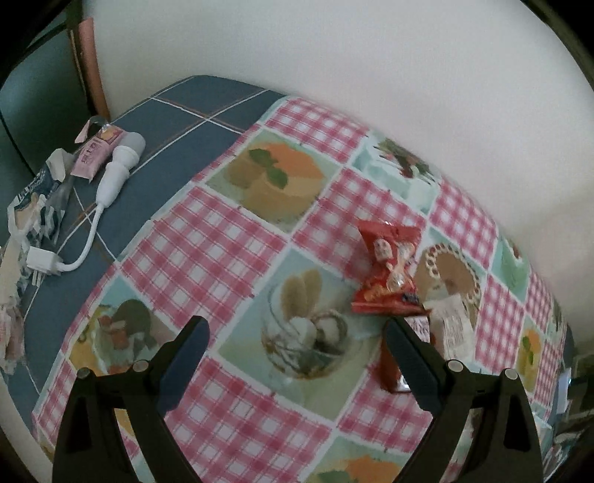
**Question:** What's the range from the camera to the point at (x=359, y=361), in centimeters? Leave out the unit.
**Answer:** 17.6

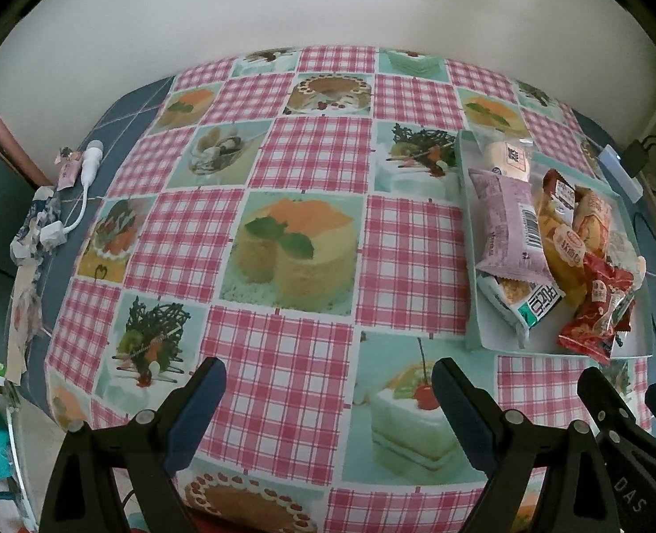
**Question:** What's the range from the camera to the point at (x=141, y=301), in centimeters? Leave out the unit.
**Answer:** 22.5

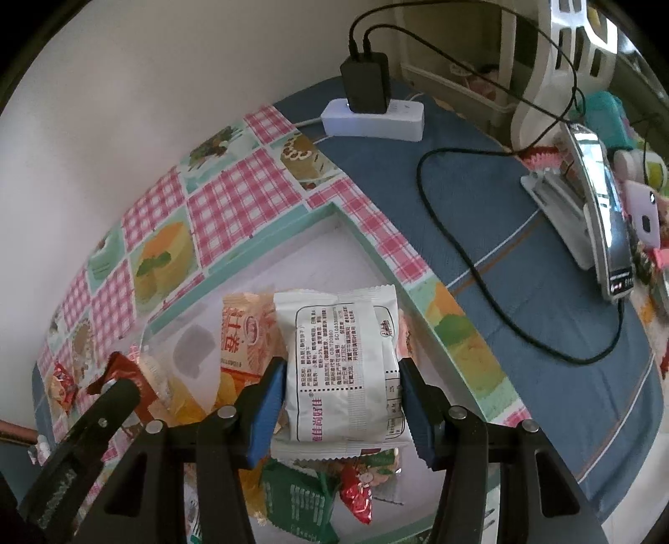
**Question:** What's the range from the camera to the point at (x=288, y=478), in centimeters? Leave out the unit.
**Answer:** 10.9

